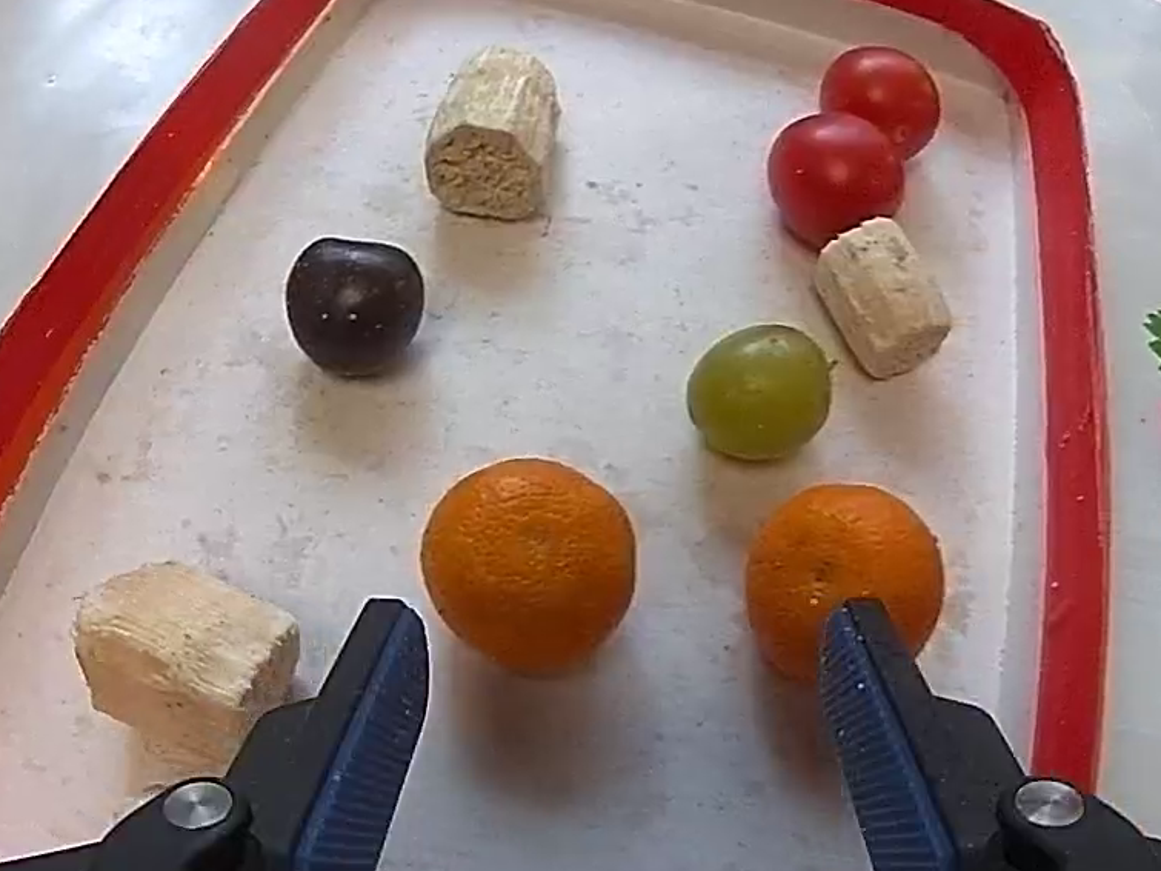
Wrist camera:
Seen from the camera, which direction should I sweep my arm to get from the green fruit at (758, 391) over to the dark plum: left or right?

left

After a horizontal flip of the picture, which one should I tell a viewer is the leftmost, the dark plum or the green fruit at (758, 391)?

the green fruit

